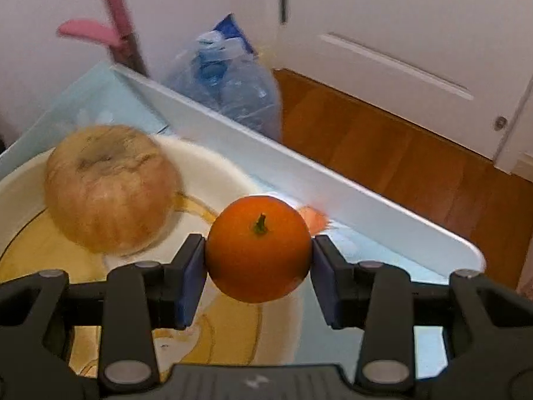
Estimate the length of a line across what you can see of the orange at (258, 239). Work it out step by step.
Actual size: about 3.5 cm
Edge pixels: (258, 195), (258, 302)
Apparent size = 302 - 195 = 107 px
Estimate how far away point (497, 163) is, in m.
1.204
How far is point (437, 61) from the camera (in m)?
1.122
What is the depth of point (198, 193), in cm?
25.8
